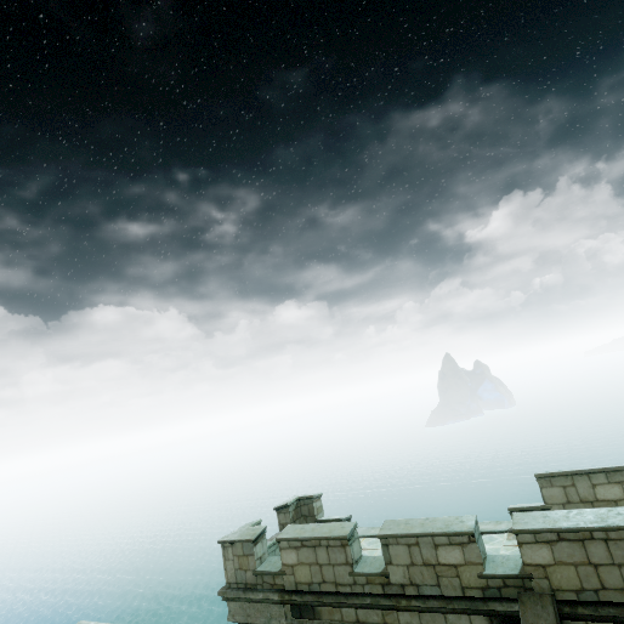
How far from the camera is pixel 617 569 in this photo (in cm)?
698

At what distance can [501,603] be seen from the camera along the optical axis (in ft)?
25.5

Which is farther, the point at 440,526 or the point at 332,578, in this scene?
the point at 332,578

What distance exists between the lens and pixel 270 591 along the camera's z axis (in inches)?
416

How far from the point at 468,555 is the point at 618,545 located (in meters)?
2.74

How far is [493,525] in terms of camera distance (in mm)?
11400

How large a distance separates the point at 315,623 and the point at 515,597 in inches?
194

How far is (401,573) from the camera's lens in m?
8.96

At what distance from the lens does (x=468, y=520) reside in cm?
865

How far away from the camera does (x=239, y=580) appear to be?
1129cm

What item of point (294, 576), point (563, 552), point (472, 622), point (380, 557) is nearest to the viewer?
point (563, 552)

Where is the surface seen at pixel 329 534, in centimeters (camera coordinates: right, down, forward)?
(47, 560, 998)

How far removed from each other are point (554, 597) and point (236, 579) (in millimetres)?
8077

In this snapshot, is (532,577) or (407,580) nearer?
(532,577)

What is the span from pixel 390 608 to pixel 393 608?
0.09 metres

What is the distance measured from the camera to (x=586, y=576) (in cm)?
720

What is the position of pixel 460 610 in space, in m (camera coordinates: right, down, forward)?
(3.11, 6.19, 8.20)

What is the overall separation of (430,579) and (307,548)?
3142mm

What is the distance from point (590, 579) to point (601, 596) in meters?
0.29

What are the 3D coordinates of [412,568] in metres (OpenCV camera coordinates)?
(2.27, 5.75, 8.84)

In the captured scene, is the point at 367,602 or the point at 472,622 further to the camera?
the point at 367,602

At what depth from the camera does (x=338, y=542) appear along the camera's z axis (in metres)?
9.82

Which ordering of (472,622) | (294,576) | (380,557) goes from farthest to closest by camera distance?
1. (294,576)
2. (380,557)
3. (472,622)
